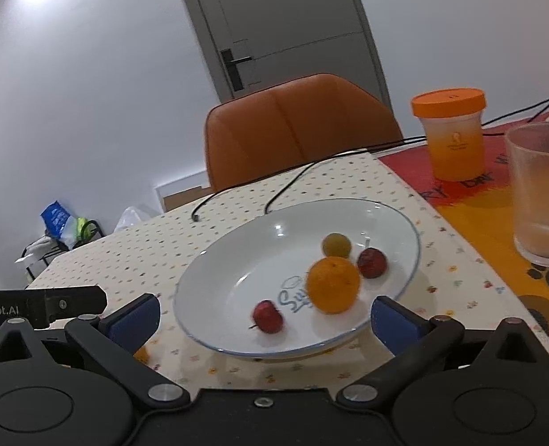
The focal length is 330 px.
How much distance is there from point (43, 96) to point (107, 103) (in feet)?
1.525

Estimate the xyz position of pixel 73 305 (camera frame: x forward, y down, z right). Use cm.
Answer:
(17.1, 5.0, -12.1)

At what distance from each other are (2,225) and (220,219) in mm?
2358

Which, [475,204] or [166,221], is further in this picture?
[166,221]

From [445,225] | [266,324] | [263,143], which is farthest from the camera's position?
[263,143]

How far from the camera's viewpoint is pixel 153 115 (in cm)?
165.3

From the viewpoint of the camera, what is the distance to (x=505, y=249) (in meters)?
0.240

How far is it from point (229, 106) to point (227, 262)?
1.646 ft

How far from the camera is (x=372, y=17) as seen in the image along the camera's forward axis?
1396 millimetres

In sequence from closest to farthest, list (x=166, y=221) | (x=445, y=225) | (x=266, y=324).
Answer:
1. (x=266, y=324)
2. (x=445, y=225)
3. (x=166, y=221)

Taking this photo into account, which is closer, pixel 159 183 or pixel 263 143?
pixel 263 143

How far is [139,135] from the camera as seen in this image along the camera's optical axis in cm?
169.0

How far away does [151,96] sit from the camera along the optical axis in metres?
1.610

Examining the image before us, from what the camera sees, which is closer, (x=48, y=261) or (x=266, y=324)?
(x=266, y=324)

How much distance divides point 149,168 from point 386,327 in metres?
1.846

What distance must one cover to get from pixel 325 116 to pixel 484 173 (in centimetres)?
45.7

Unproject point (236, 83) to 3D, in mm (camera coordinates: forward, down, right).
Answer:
(1599, -715, -192)

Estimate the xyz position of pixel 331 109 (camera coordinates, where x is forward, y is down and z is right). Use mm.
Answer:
(756, -269, 136)

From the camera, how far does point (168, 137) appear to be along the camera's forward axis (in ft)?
5.599

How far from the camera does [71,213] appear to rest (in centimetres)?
184.8

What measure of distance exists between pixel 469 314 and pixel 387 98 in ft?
5.577

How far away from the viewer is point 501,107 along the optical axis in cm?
76.6

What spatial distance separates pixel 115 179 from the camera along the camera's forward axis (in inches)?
70.02
